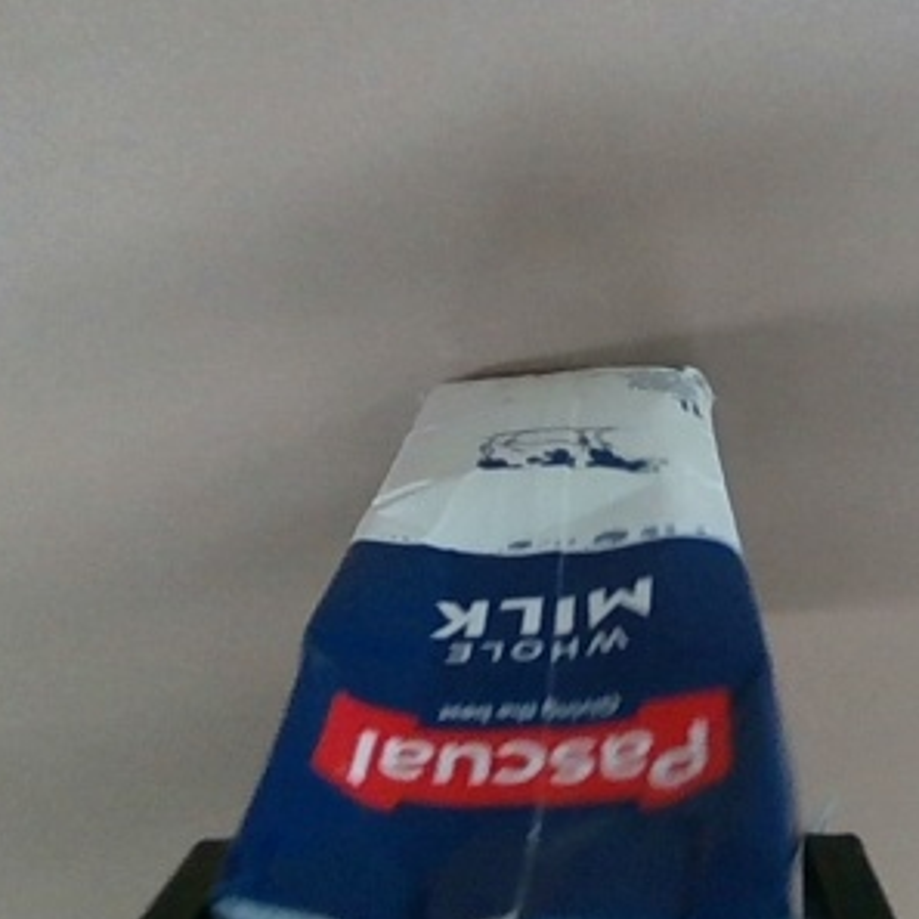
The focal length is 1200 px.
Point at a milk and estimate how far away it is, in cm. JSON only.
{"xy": [527, 685], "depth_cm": 16.3}
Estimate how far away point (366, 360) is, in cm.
32.1
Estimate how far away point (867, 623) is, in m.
0.333
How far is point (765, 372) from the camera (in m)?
0.310
